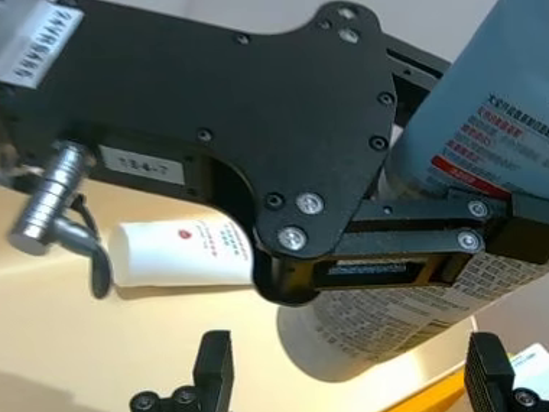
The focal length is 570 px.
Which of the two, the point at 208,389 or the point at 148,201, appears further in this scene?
the point at 148,201

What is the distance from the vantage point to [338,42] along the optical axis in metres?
0.153

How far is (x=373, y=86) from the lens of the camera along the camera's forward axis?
5.73 inches

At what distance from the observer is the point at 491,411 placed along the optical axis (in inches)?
5.62

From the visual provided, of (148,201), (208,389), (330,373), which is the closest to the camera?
(208,389)

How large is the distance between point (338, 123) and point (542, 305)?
1.063ft

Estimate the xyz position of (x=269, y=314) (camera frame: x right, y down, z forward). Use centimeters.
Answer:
(-0.4, 8.9, 46.2)

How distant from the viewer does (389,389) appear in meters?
0.435

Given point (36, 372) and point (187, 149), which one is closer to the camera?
point (187, 149)

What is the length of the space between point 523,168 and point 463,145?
15mm

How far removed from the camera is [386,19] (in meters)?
0.482

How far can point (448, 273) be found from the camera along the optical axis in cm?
13.2

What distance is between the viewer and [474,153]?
0.130 meters

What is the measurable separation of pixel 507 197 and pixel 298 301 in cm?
5.7

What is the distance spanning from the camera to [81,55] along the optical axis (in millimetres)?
143

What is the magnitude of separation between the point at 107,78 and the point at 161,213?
0.344m

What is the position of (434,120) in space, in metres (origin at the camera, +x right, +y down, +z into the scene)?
(0.038, -0.020, 0.133)

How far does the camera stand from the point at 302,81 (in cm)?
14.4

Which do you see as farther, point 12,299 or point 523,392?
point 12,299

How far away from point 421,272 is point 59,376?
314 mm

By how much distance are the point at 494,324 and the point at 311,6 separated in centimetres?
34.4

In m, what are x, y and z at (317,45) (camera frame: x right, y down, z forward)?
(0.011, -0.042, 0.151)

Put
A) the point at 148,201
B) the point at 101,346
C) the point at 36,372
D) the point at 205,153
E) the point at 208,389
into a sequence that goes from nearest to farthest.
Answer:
the point at 205,153
the point at 208,389
the point at 36,372
the point at 101,346
the point at 148,201
